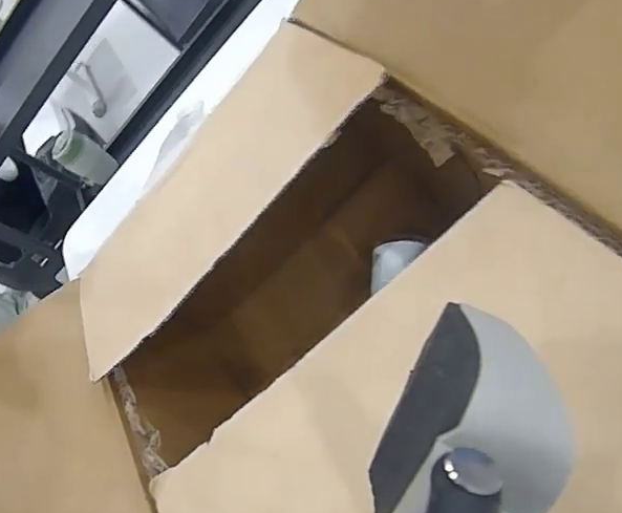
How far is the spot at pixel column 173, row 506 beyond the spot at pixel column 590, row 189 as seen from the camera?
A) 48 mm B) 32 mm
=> A)
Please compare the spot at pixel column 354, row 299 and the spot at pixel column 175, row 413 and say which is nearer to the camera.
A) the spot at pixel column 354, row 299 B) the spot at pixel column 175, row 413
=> B)
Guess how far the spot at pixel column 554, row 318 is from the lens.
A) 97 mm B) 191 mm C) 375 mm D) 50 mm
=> B)
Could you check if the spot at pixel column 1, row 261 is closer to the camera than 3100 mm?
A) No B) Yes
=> B)
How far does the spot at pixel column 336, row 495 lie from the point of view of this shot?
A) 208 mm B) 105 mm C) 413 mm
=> A)
